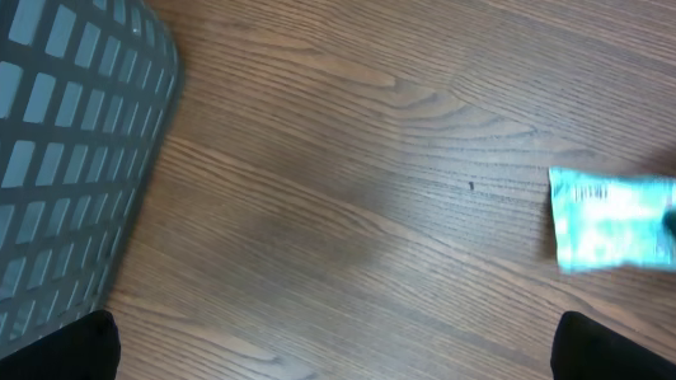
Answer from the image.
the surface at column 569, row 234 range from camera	35.3 centimetres.
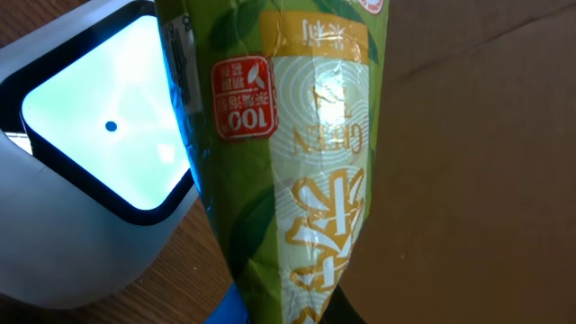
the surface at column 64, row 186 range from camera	9.9 centimetres.
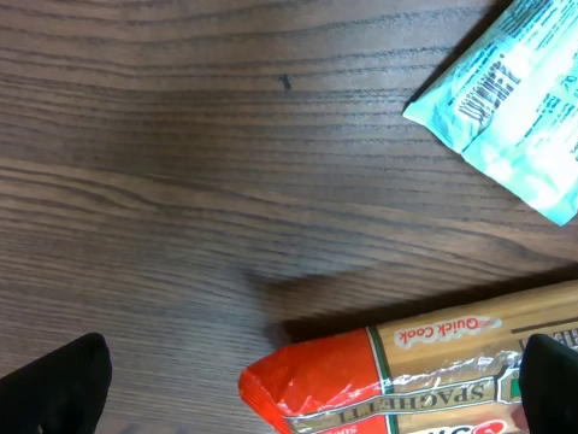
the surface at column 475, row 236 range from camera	19.9 centimetres.
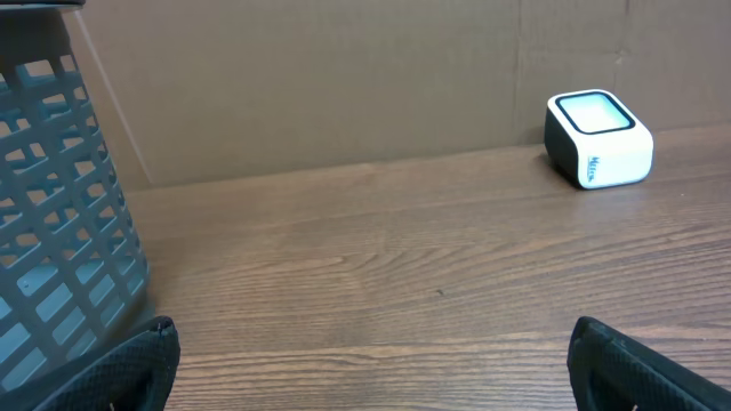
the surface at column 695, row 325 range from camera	27.3 centimetres.
